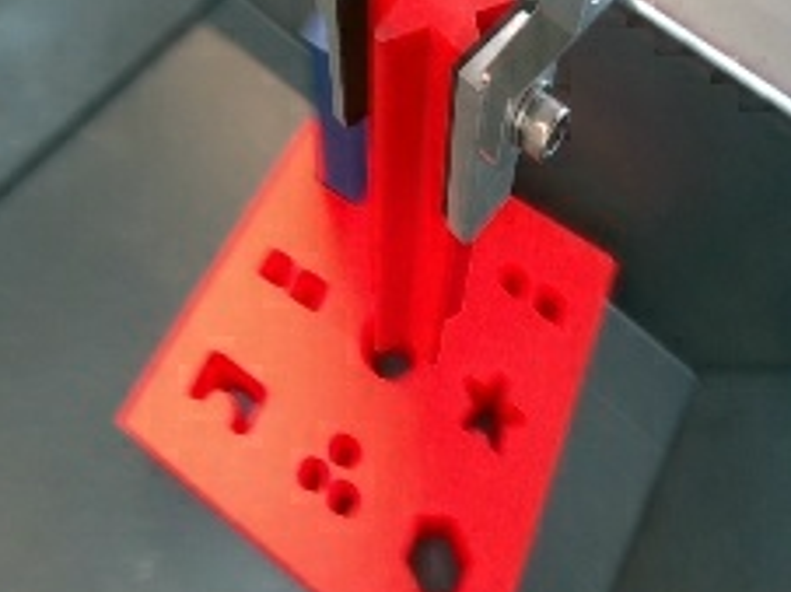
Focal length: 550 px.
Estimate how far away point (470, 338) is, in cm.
34.5
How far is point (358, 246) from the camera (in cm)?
37.0
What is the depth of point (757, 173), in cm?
30.1
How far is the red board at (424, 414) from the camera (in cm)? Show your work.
True span ≈ 22.9 cm
Endpoints: (208, 279), (543, 489)
Apparent span = √((543 - 208)² + (489 - 279)²) = 395 px
Depth = focal length × true span / apparent span = 550 × 22.9 / 395 = 31.9 cm
